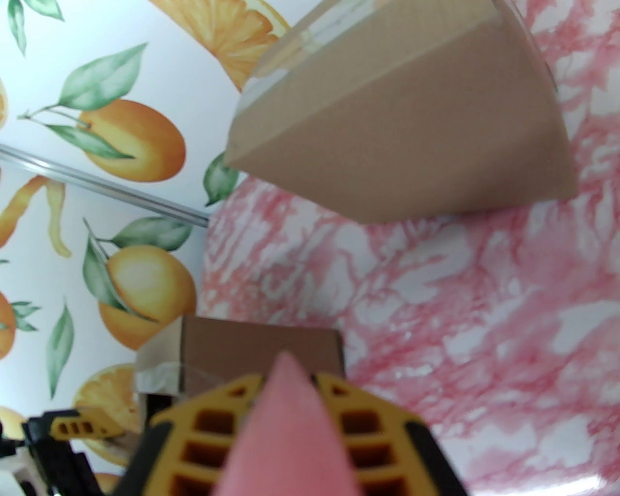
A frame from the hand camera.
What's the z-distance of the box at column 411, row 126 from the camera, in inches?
Close to 5.9 inches.
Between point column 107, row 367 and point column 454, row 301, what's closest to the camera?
Point column 454, row 301 is closer.
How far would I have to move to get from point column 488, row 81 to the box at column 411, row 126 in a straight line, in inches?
Roughly 2.1 inches.
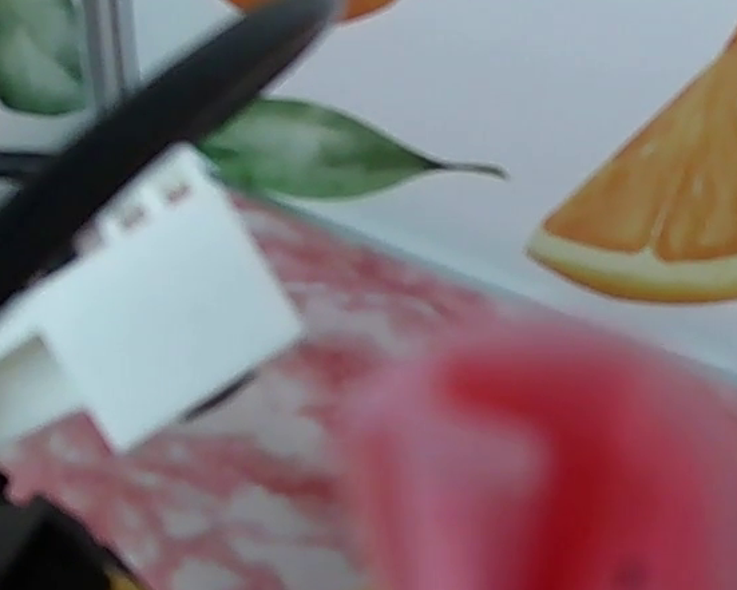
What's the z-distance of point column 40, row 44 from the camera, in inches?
Close to 26.3 inches.
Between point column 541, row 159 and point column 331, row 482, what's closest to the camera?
Point column 331, row 482 is closer.
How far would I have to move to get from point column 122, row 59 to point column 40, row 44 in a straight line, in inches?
Roughly 3.0 inches.
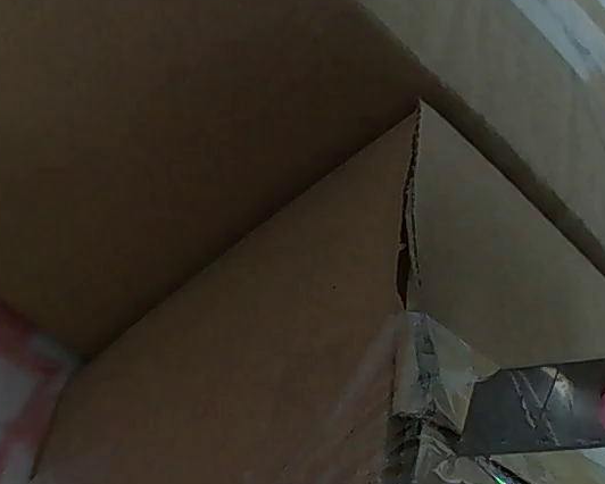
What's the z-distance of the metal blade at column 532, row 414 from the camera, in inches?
Close to 3.6 inches.
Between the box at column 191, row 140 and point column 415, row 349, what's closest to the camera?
Point column 415, row 349 is closer.
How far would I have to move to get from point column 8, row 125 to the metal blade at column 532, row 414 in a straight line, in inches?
Roughly 5.6 inches.
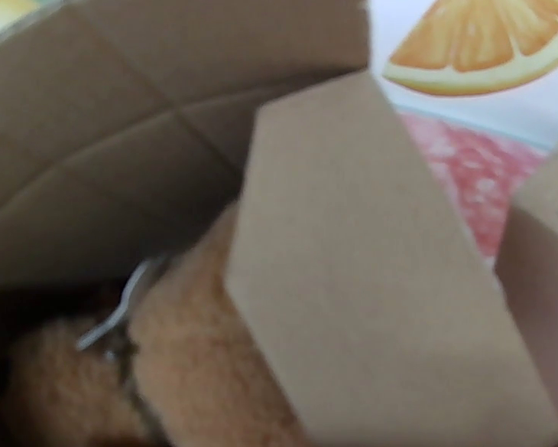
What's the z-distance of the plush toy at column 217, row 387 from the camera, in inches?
Close to 6.3 inches.
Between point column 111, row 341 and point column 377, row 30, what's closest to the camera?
Point column 111, row 341 is closer.
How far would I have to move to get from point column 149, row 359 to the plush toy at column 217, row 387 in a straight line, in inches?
Roughly 1.1 inches.
